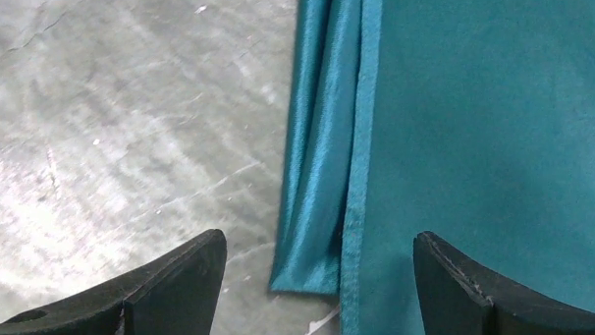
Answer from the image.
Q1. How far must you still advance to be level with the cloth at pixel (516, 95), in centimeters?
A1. Roughly 6.5 centimeters

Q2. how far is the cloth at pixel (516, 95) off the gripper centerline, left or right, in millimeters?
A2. 83 millimeters to the right

